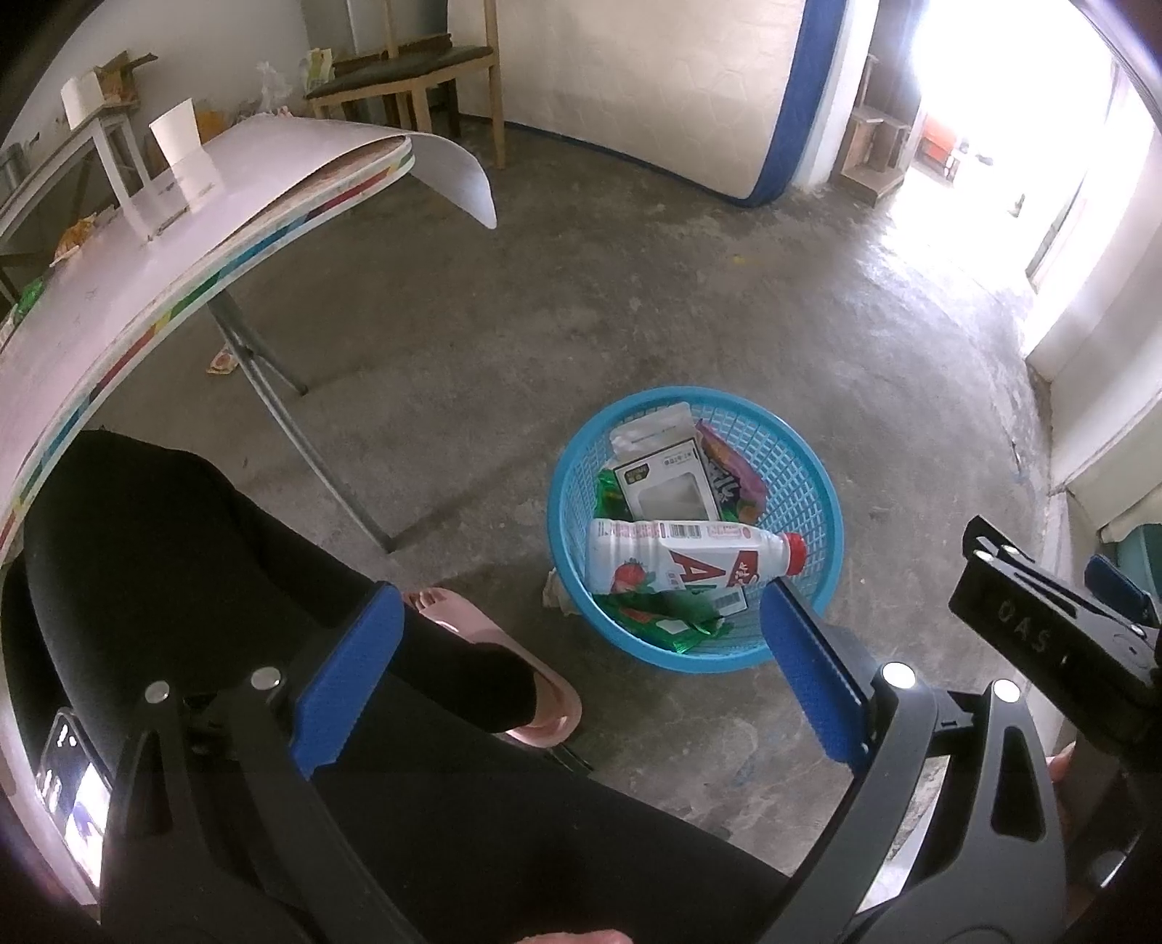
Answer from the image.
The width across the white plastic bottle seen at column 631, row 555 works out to 57 millimeters.
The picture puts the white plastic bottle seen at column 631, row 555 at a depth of 361 millimeters.
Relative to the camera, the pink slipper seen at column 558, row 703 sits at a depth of 464 millimeters.
